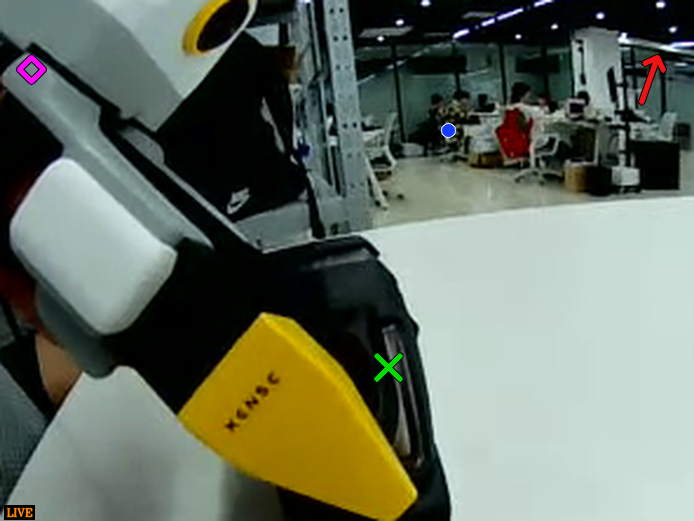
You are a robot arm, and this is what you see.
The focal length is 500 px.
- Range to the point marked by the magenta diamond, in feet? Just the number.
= 0.3
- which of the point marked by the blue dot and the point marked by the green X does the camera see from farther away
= point marked by the blue dot
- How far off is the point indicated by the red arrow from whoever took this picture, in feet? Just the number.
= 17.0
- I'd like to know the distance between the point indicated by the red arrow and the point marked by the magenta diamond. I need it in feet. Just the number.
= 23.0
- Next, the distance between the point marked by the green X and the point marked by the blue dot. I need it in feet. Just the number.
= 20.3
